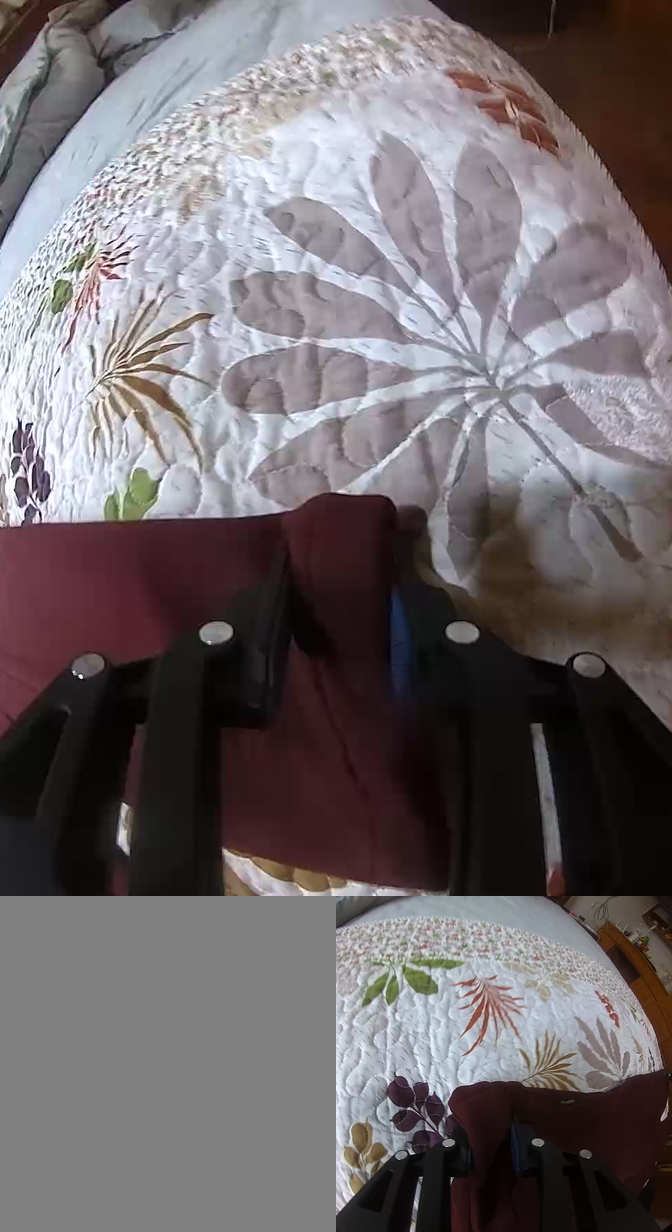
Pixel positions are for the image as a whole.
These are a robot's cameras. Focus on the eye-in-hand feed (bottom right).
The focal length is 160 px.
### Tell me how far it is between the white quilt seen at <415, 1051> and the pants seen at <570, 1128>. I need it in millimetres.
My estimate is 175 millimetres.

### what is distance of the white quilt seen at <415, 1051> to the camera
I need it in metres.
Its depth is about 0.129 metres.

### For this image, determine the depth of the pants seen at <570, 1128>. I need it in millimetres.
152 millimetres from the camera.

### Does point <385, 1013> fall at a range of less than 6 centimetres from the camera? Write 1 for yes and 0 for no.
0

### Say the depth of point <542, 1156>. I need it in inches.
Its depth is about 2.6 inches.

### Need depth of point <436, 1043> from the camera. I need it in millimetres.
140 millimetres or so.

